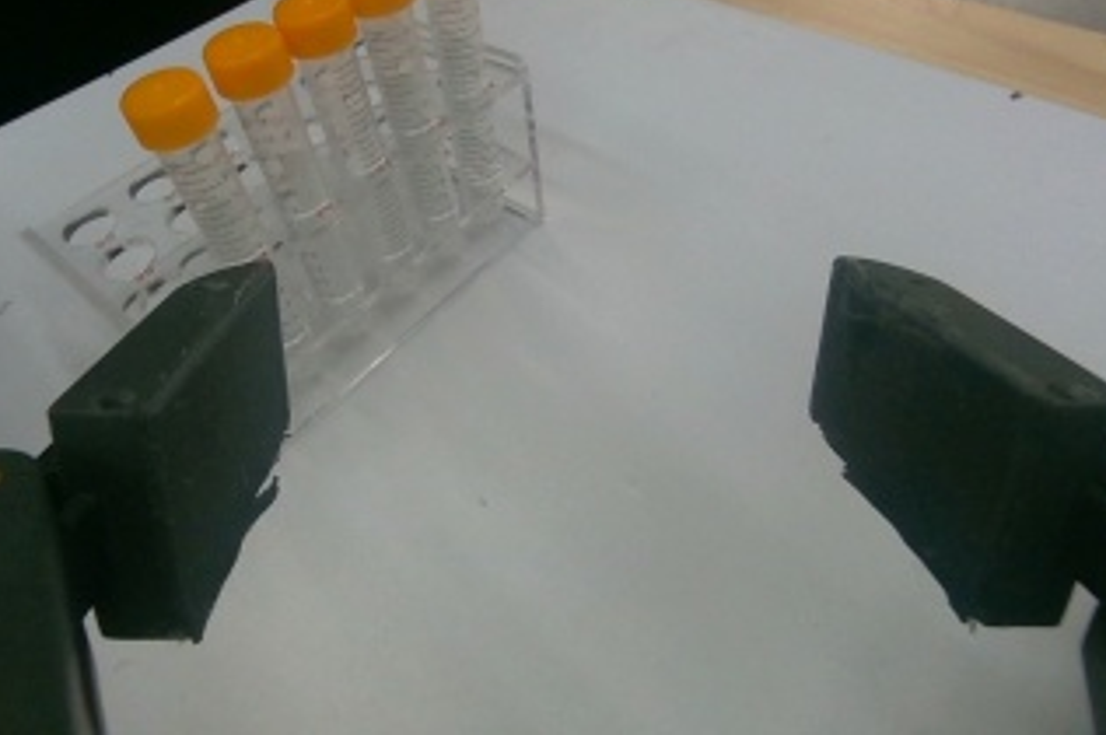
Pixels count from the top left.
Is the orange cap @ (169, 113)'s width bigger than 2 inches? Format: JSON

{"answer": false}

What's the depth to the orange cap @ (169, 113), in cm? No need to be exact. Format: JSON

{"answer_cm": 18}

